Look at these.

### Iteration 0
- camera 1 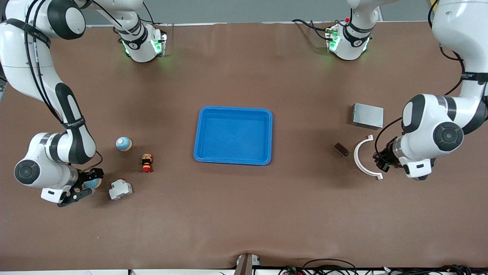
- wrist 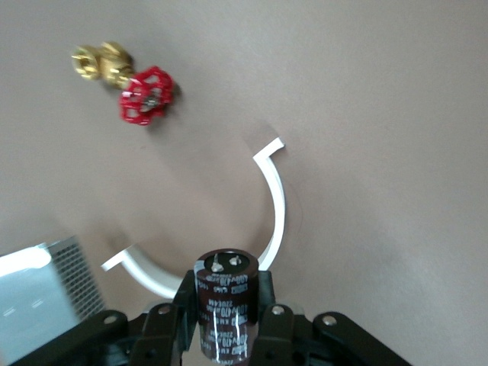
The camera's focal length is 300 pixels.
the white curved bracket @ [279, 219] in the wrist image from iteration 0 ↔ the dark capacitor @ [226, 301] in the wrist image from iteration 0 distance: 13 centimetres

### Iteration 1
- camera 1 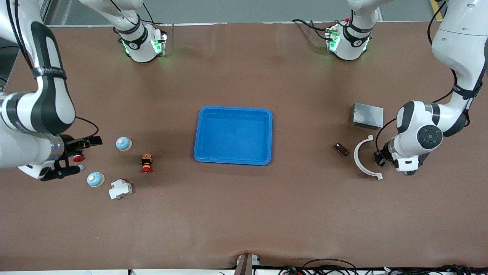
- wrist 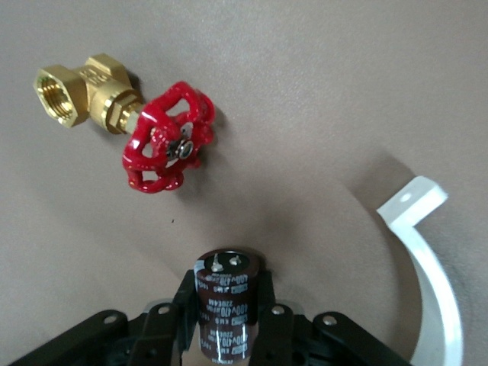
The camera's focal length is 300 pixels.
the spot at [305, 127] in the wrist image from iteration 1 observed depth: 15 centimetres
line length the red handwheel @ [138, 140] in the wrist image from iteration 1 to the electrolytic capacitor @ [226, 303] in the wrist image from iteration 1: 8 centimetres
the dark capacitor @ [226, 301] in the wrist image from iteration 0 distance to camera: 13 centimetres
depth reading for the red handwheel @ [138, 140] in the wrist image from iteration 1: 11 centimetres
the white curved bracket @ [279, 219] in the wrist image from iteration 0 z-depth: 24 centimetres
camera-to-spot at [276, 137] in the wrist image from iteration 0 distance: 26 centimetres
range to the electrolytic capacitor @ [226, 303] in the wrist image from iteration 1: 13 centimetres
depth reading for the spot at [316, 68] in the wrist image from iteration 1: 14 centimetres
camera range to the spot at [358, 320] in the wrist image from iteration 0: 28 centimetres
